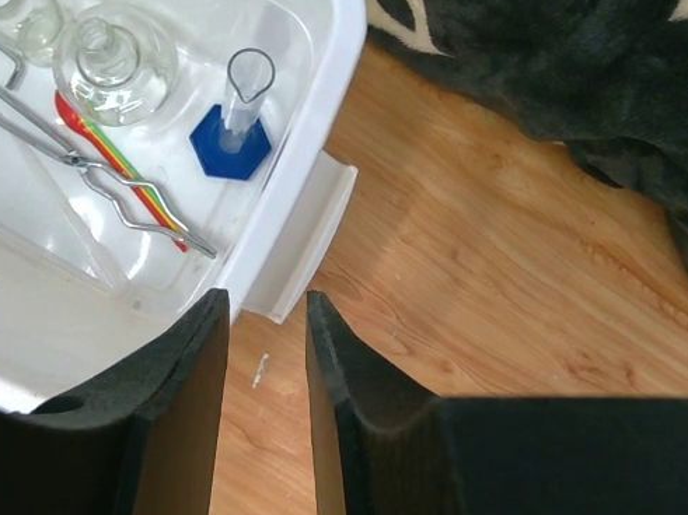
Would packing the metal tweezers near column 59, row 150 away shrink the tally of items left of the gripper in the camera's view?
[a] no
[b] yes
b
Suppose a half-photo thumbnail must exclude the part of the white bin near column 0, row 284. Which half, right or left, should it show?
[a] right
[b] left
a
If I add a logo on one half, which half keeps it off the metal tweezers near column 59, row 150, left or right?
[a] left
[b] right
b
